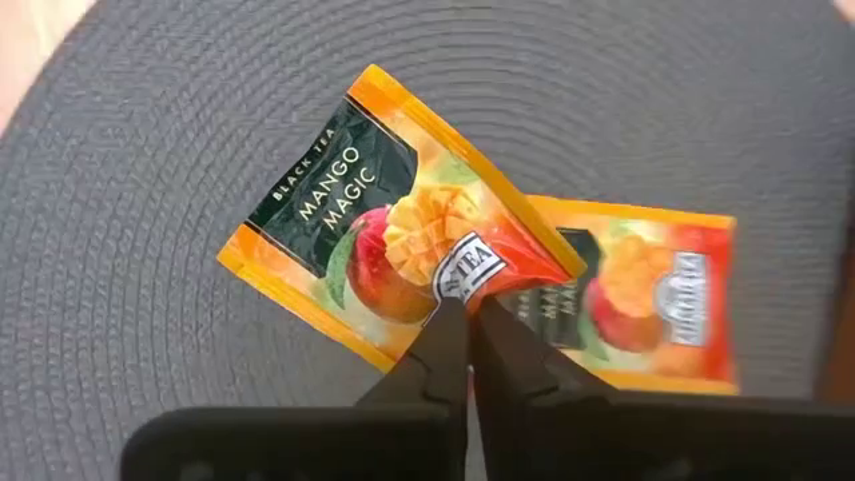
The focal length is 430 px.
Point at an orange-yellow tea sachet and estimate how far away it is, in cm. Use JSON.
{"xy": [393, 226], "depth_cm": 11.2}
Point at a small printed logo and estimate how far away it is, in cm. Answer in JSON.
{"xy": [681, 289], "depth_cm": 15.3}
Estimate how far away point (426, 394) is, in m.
0.06
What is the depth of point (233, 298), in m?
0.15
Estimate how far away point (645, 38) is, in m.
0.17
